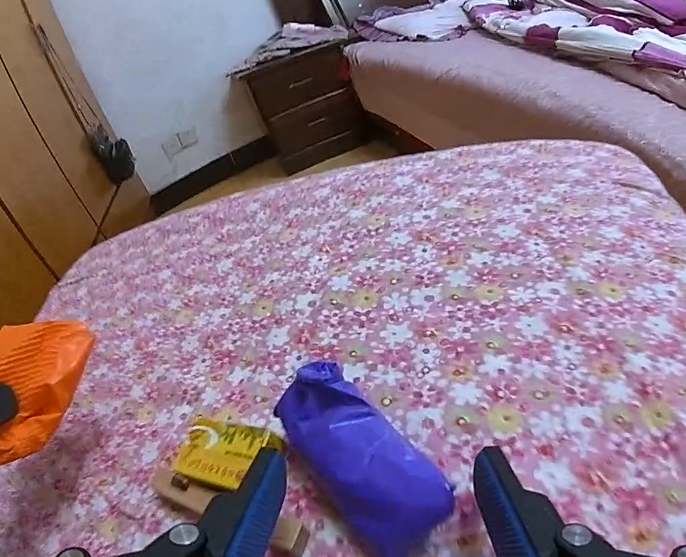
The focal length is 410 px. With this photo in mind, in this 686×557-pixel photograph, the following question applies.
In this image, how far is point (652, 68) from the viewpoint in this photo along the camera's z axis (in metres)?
0.585

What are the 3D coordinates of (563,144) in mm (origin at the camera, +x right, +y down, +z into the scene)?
(167, -112, 278)

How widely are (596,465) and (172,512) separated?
0.171 m

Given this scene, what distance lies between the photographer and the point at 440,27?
1.438 metres

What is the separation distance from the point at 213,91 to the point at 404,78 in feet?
3.404

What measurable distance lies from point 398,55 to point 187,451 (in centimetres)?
139.0

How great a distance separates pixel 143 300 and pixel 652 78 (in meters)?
0.928

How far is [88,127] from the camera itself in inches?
52.52

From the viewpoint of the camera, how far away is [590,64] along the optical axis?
78.4cm

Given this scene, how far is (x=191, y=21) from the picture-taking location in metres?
1.549

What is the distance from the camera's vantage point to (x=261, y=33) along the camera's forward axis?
1.699m

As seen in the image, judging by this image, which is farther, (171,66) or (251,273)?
(171,66)

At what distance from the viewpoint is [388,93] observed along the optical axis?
1.347 m

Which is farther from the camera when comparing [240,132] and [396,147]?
[240,132]

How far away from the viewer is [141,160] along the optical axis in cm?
181.8

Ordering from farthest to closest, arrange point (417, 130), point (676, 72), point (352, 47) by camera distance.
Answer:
point (352, 47), point (417, 130), point (676, 72)

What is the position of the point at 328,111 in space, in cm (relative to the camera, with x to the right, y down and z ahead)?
(-7.3, -71.7, 166.9)

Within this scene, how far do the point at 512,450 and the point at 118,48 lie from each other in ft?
6.878

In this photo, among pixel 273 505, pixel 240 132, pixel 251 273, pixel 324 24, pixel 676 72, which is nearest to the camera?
pixel 273 505

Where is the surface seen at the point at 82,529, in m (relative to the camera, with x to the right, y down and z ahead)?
(-0.138, 0.118, 0.151)

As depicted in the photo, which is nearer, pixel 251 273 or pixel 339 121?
pixel 251 273

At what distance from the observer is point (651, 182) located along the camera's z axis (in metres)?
0.220

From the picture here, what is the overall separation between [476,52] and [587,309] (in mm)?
1179
